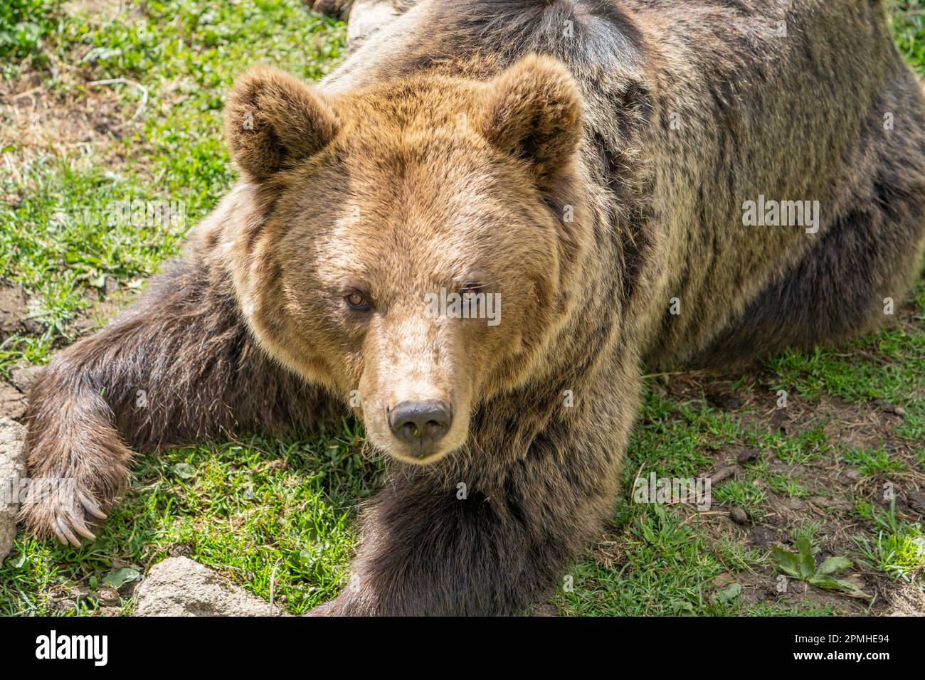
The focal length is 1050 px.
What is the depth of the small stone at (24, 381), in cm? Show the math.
Edge pixels: (9, 370), (42, 369)
Physical size ≈ 18.5 cm
Size in the image = √((42 - 9)² + (370 - 369)²) = 33 px
Depth = focal length · physical size / size in the image = 1050 · 18.5 / 33 = 588.6 cm
